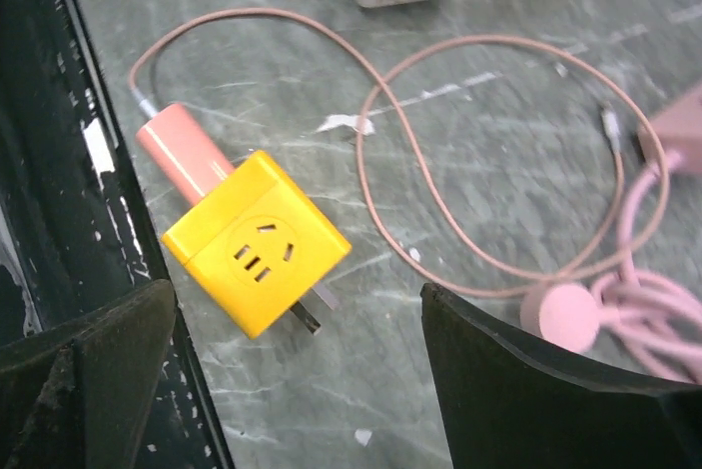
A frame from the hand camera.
### To place a caption next to the pink rectangular plug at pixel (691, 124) outside the gap between the pink rectangular plug and the gripper, should it sit to the left or right of the pink rectangular plug?
Right.

### With x set to the yellow plastic cube socket's center column, would img[:, x:] contain the pink rectangular plug's center?
Yes.

